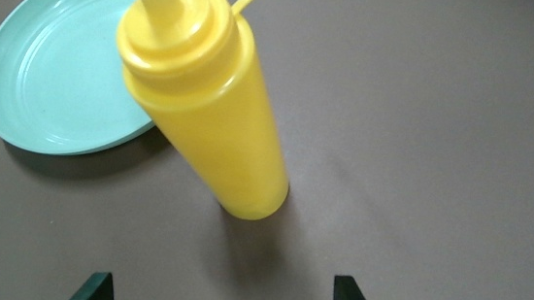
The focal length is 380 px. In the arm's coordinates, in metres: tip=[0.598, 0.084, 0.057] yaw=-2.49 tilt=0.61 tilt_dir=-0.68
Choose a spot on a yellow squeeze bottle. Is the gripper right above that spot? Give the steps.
Yellow squeeze bottle: at (192, 73)
Going straight down, the gripper lands at: (250, 297)
Gap right in the picture ≈ 0.008 m, after correcting for the viewing angle (in raw pixels, the point is left of the landing spot)
Gap up in the picture ≈ 0.050 m
Picture right, in the arm's axes = (cos(yaw), sin(yaw)) = (cos(-2.49), sin(-2.49)) = (-0.795, -0.606)
Picture up, in the arm's axes = (-sin(yaw), cos(yaw)) = (0.606, -0.795)
Move = gap right × picture right + gap up × picture up = 0.008 × (-0.795, -0.606) + 0.050 × (0.606, -0.795) = (0.024, -0.045) m
Target = tip + move = (0.598, 0.084) + (0.024, -0.045) = (0.622, 0.039) m
Distance to move = √(0.024² + (-0.045)²) = 0.051 m
Lined up (within 0.02 m)? 0.051 ≥ 0.02, so no
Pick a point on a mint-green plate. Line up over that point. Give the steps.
Mint-green plate: at (53, 97)
Going straight down, the gripper lands at: (250, 297)
Gap right in the picture ≈ -0.159 m
Gap up in the picture ≈ 0.156 m
Picture right, in the arm's axes = (cos(yaw), sin(yaw)) = (cos(-2.49), sin(-2.49)) = (-0.795, -0.606)
Picture up, in the arm's axes = (-sin(yaw), cos(yaw)) = (0.606, -0.795)
Move = gap right × picture right + gap up × picture up = -0.159 × (-0.795, -0.606) + 0.156 × (0.606, -0.795) = (0.221, -0.028) m
Target = tip + move = (0.598, 0.084) + (0.221, -0.028) = (0.819, 0.056) m
Distance to move = √(0.221² + (-0.028)²) = 0.223 m
Lined up already (within 0.02 m)? 0.223 ≥ 0.02, so no
